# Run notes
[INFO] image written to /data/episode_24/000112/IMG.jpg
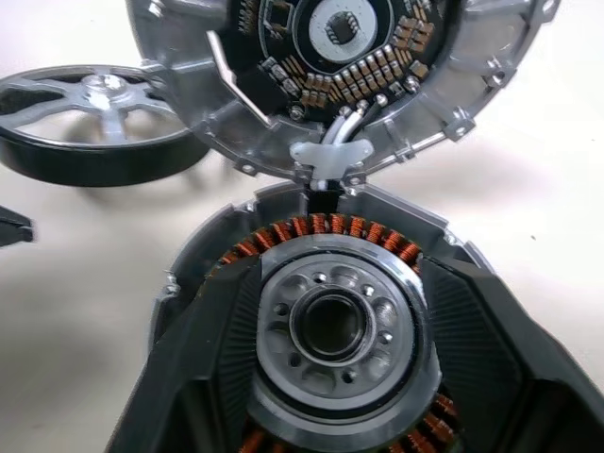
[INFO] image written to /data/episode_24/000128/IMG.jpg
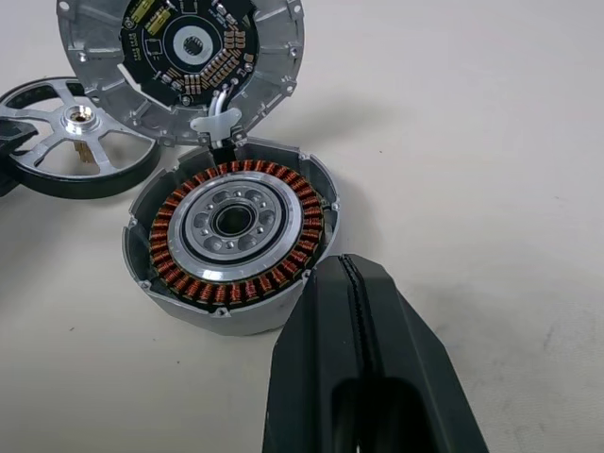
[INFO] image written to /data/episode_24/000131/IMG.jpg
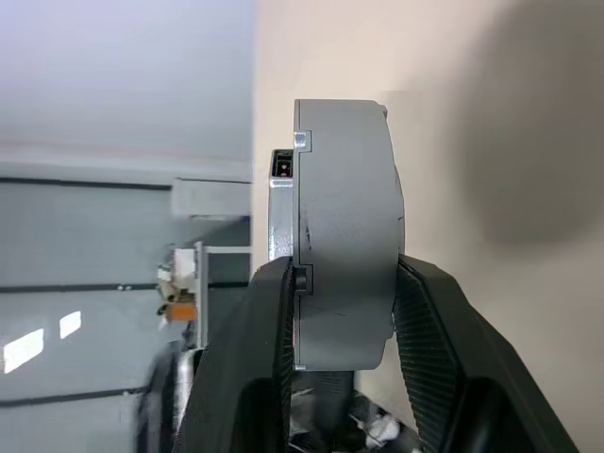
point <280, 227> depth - 10.1 centimeters.
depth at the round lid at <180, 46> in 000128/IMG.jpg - 15.0 centimeters.
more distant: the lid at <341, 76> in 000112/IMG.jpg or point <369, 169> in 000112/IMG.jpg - Point <369, 169> in 000112/IMG.jpg.
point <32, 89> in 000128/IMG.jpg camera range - 21.0 centimeters.
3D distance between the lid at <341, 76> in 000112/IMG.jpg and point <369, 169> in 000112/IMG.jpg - 3.2 centimeters.
